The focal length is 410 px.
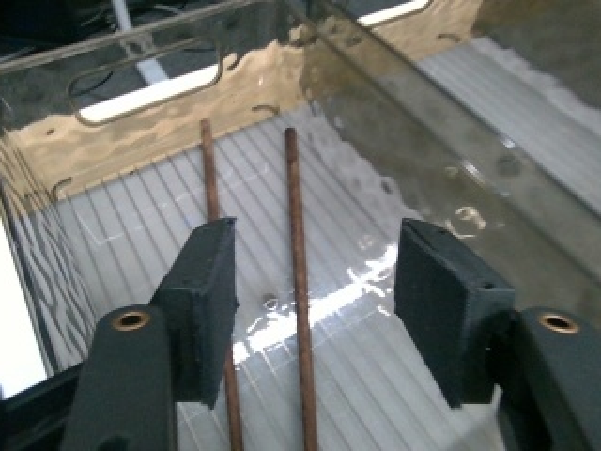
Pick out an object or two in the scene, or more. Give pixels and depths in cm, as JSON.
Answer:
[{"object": "brown chopsticks", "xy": [297, 282], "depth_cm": 20.3}]

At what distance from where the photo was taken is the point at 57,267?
0.526ft

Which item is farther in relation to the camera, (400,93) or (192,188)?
(192,188)

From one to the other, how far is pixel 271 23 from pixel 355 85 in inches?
2.80

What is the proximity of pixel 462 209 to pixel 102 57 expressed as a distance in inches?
7.07

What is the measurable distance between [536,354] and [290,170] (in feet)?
0.626

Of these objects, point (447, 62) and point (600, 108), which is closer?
point (600, 108)

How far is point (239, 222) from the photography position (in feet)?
0.732

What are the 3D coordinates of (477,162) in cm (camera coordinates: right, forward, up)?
(7.6, 17.9, 2.7)

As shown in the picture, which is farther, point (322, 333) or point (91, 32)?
point (91, 32)

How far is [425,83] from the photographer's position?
0.185 meters

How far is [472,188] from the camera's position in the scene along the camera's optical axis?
159 millimetres

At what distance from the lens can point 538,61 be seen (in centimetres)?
29.9

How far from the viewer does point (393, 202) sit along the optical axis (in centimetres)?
20.5

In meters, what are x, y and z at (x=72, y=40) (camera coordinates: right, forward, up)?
(-0.643, 1.111, 0.521)

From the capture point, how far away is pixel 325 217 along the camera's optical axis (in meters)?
0.228

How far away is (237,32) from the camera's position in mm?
223
